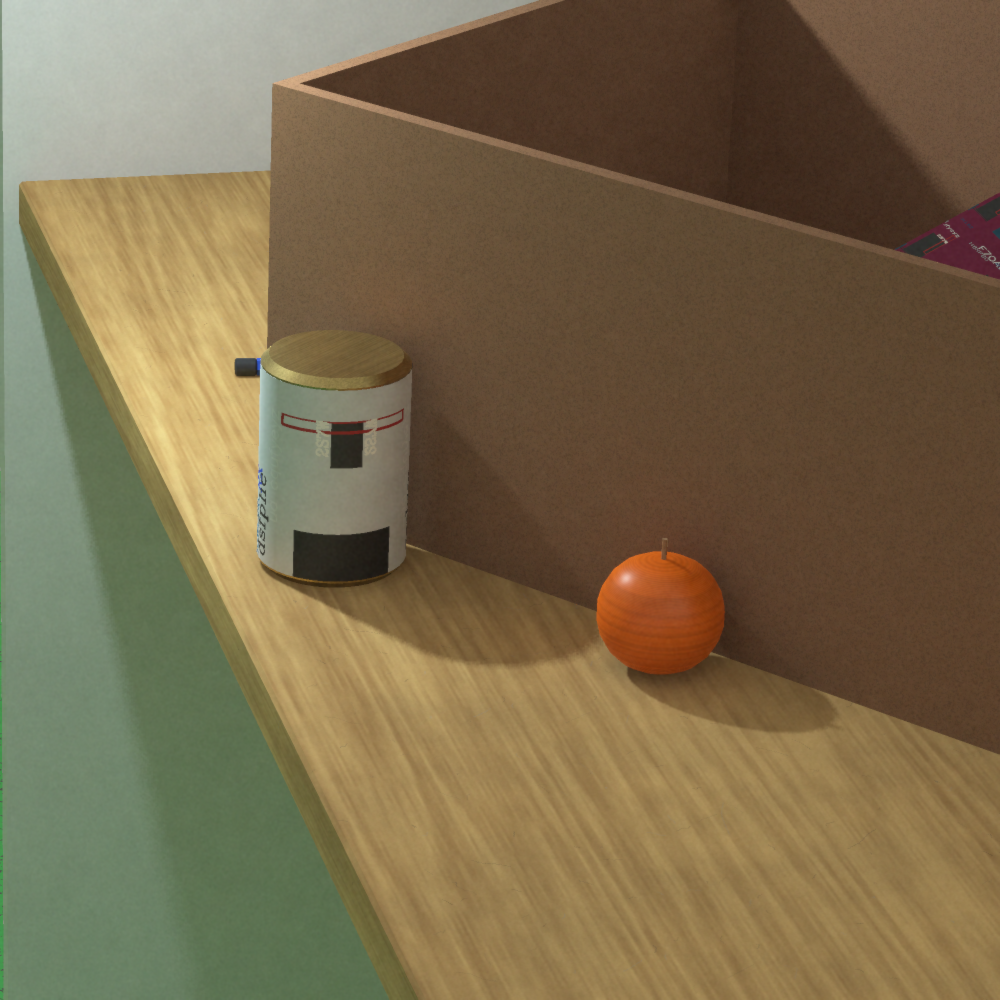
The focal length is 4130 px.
Comparing how far the point at 252,381 and the point at 830,426 are from the camera, the nearer is the point at 830,426.
The Euclidean distance from the can @ 333,458 to the point at 719,362 measures 20 cm.
From the lens, the can @ 333,458 is about 199 cm away.
The vector from the point at 140,254 to the point at 993,306 has a length of 78 cm.
In the comparison between the point at 39,630 and the point at 499,954, the closer to the camera is the point at 499,954.
Along the camera's viewing axis, the point at 140,254 is 246 cm out.
In camera coordinates, the point at 993,306 has a depth of 181 cm.
The depth of the point at 719,362 is 192 cm.
